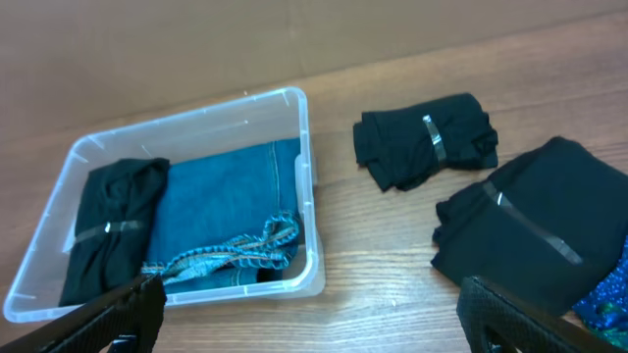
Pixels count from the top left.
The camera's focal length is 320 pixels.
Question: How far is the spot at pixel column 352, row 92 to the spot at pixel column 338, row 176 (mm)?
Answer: 184 mm

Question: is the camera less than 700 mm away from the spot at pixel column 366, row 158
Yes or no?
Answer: Yes

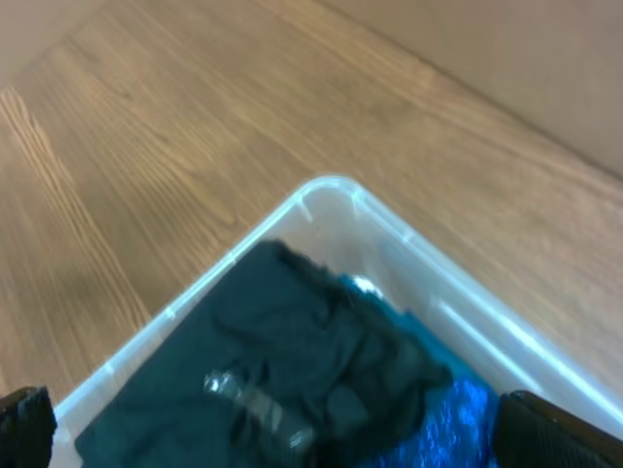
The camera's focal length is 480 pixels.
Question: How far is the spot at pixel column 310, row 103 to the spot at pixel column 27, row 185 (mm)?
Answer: 372 mm

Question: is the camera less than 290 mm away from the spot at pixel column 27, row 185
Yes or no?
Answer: No

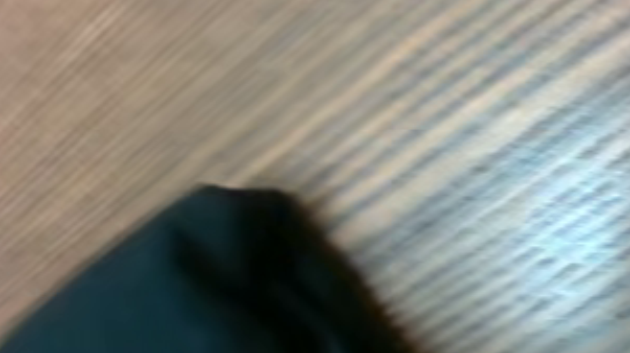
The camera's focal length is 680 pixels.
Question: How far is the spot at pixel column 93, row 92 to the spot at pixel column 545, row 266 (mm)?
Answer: 124 mm

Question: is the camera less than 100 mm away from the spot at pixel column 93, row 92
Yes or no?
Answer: No

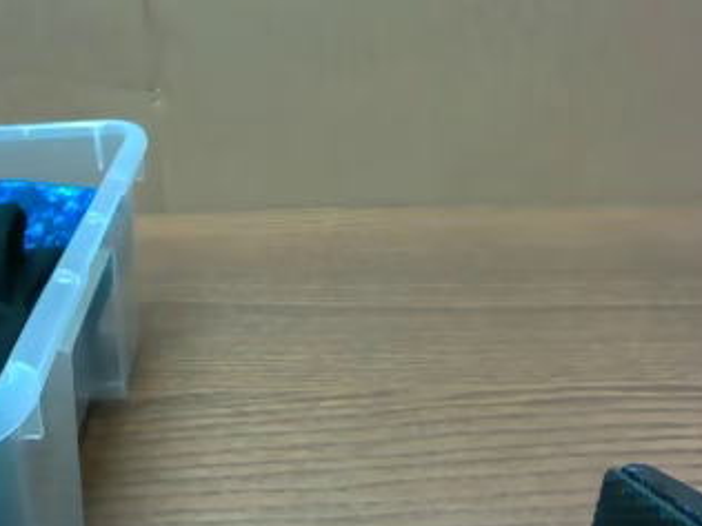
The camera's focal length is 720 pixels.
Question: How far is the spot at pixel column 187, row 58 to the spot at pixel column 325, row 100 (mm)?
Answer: 120 mm

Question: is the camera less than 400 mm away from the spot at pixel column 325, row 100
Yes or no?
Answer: No

